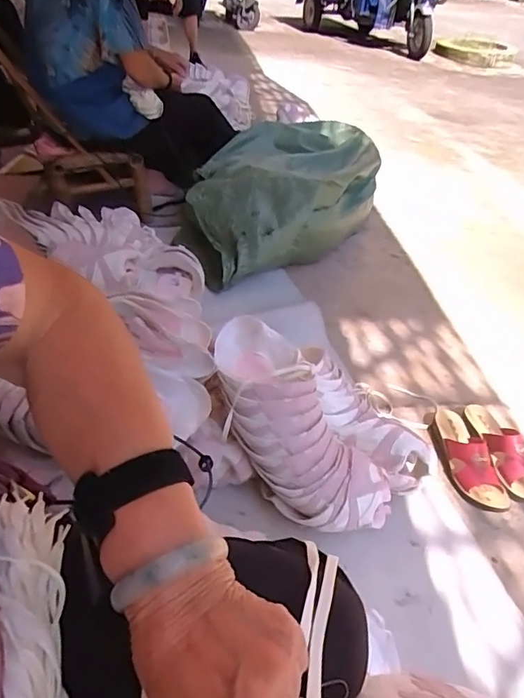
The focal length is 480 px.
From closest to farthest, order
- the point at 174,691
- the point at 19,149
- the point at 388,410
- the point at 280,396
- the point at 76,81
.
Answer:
the point at 174,691 < the point at 280,396 < the point at 388,410 < the point at 76,81 < the point at 19,149

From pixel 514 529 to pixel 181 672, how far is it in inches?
33.20

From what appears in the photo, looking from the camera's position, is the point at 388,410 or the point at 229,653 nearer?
the point at 229,653

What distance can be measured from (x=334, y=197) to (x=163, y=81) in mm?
590

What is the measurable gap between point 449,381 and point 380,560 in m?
0.52

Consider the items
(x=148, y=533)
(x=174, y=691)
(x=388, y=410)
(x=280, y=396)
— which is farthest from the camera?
(x=388, y=410)

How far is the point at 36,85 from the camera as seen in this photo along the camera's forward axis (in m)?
1.26

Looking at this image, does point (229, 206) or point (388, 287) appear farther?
point (388, 287)

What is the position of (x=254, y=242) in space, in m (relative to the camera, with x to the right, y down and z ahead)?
(-0.017, -0.278, 1.238)

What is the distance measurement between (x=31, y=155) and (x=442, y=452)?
177.4 centimetres

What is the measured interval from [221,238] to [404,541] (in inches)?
34.16

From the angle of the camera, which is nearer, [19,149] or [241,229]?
[241,229]

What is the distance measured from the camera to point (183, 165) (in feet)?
5.31

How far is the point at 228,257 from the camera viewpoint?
1.28m

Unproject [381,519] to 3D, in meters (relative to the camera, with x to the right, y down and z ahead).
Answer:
(0.207, 0.292, 0.835)

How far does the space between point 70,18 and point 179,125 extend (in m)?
0.47

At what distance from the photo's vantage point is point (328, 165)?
134.4cm

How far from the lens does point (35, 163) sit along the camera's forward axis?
5.976ft

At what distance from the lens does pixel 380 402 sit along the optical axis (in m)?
1.09

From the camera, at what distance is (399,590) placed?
2.586ft

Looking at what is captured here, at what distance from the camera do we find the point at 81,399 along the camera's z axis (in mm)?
288

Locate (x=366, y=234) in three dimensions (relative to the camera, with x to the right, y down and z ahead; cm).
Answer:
(36.9, -40.3, 166.6)

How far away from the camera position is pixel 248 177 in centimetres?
128.4
